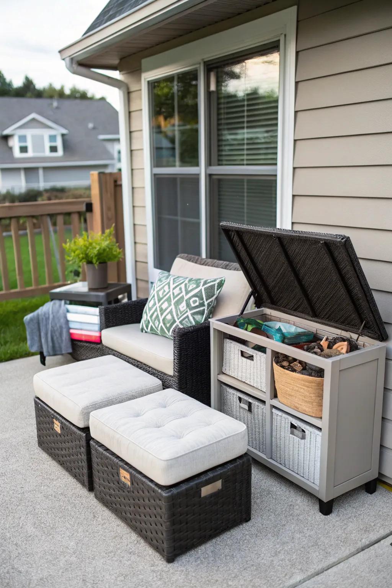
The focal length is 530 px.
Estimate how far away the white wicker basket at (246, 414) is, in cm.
277.0
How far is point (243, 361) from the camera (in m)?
2.760
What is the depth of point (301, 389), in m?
2.355
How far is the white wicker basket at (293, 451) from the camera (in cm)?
246.7
